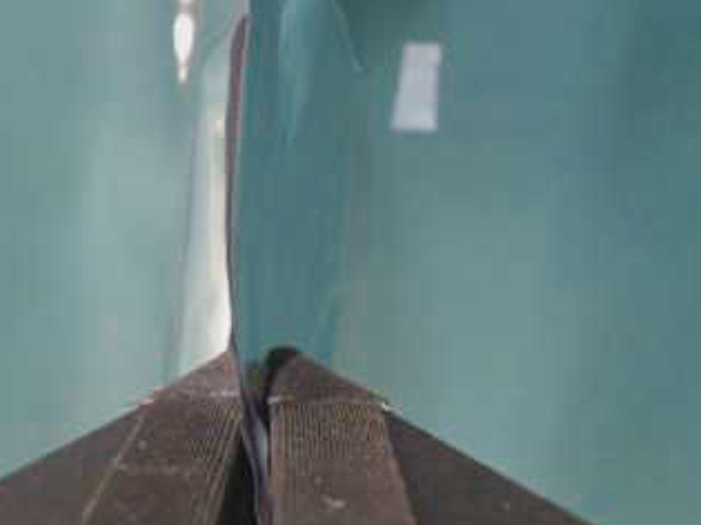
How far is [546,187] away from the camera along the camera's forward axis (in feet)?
1.06

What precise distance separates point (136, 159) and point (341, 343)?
6.3 centimetres

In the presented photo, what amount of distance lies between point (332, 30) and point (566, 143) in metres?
0.06

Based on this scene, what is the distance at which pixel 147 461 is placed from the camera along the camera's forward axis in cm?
11.2

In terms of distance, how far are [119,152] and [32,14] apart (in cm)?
3.3

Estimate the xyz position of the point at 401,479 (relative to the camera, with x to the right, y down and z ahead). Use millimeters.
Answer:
(4, 16, 107)

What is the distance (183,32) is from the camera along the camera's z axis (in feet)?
0.97

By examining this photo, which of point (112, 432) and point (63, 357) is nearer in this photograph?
point (112, 432)

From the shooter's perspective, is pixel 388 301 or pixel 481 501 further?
pixel 388 301

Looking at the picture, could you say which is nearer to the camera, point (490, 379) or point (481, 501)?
point (481, 501)

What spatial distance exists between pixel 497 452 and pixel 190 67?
4.65 inches

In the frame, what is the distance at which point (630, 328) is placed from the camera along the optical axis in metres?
0.34

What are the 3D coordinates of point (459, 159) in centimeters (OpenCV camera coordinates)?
(2.4, -2.2, 31.7)

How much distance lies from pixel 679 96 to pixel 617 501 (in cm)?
10.1

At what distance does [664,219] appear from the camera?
33.1cm

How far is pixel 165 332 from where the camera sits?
12.54 inches

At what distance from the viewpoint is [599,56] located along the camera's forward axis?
1.033ft

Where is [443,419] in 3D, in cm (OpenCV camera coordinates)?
(2.2, 3.7, 33.9)

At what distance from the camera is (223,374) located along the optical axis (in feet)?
0.46

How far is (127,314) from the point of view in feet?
1.03
